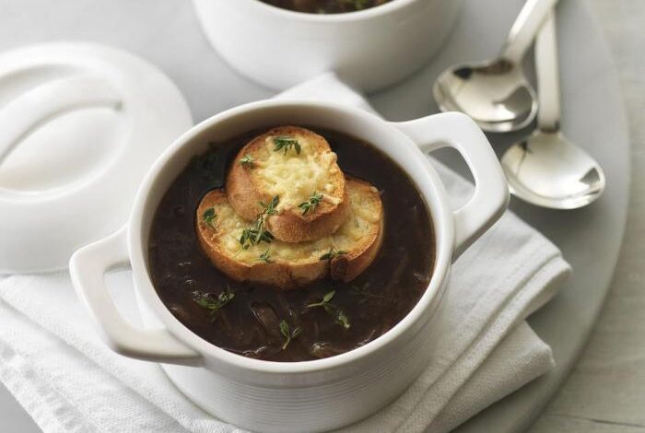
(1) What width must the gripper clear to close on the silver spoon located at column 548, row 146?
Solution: about 36 mm
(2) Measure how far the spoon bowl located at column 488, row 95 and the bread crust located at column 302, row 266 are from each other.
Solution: about 186 mm
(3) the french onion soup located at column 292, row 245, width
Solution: about 106 mm
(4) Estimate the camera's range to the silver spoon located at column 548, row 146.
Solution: about 688 mm
